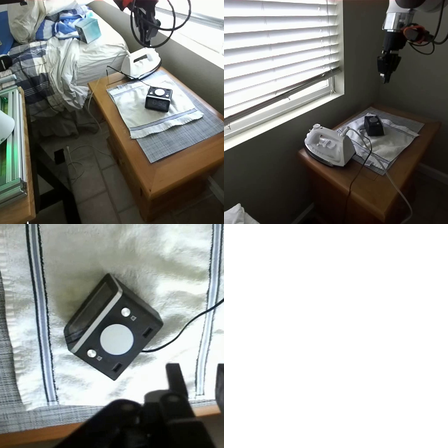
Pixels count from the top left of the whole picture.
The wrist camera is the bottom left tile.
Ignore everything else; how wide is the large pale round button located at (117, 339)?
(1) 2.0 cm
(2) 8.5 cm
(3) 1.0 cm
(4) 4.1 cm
4
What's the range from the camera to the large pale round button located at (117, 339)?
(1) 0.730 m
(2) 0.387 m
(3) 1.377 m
2
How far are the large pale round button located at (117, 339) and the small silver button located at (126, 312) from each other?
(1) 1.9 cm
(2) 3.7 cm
2
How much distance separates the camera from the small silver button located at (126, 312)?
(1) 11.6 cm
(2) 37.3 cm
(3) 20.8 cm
2
